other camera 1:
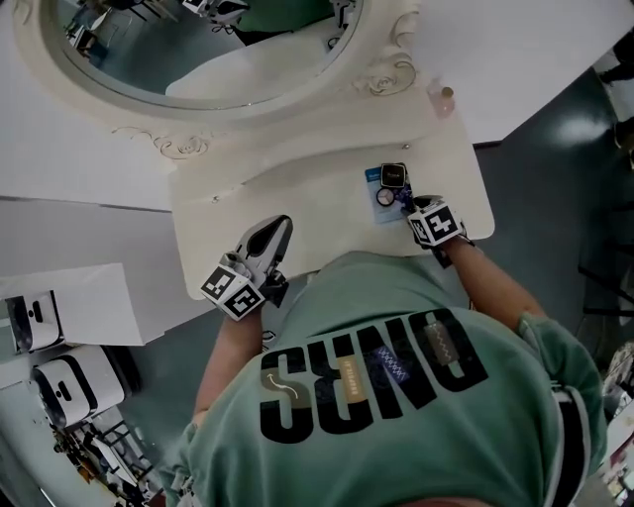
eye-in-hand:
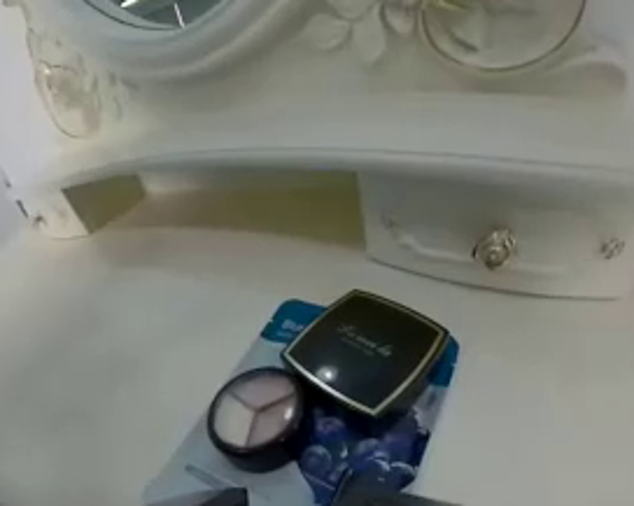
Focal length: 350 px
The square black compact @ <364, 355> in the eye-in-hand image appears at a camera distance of 16.6 centimeters.
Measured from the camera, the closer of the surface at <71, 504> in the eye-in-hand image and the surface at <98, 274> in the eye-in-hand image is the surface at <71, 504> in the eye-in-hand image.
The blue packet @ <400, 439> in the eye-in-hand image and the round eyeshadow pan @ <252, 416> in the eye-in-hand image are 7.0 centimeters apart.
